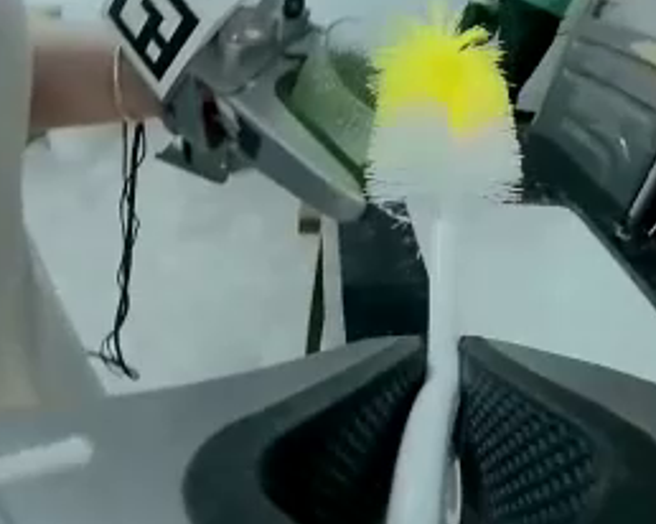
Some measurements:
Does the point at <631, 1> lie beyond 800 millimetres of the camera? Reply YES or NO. YES.
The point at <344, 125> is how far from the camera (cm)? Around 18.7 centimetres.
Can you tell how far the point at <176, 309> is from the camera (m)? Around 1.376 metres.
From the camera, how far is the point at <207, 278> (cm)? Around 146.9 centimetres.
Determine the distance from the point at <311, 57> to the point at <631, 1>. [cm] Around 309.6 centimetres.
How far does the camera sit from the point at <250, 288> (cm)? Around 144.3 centimetres.
